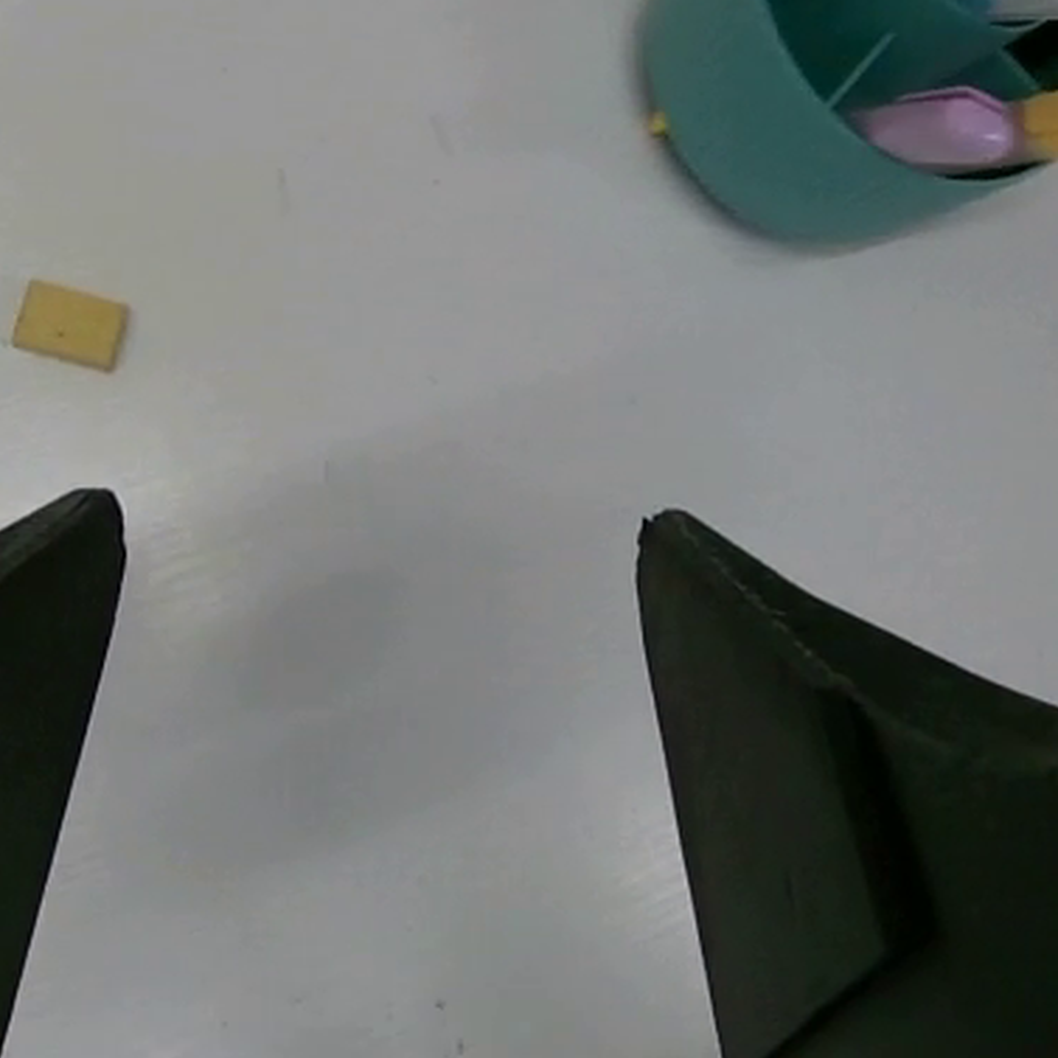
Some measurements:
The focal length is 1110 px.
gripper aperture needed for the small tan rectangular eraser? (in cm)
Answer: about 2.2 centimeters
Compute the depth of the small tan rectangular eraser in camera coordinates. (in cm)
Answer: about 35.7 centimeters
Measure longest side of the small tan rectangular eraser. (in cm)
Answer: about 3.2 centimeters
